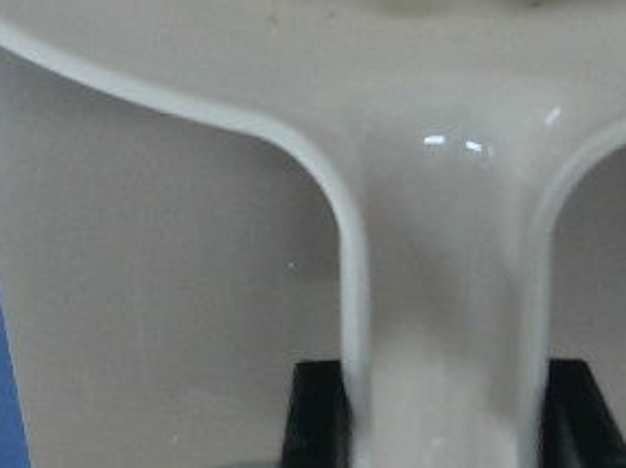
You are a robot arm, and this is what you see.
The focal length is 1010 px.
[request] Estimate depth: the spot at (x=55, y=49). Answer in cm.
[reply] 14.4 centimeters
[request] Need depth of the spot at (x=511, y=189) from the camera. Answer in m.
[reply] 0.149 meters
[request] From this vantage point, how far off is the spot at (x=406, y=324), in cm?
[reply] 14.9 centimeters
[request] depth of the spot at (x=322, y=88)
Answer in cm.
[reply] 15.6 centimeters
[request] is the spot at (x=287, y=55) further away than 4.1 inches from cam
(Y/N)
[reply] Y
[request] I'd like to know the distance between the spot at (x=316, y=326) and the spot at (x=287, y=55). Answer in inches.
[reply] 3.5 inches
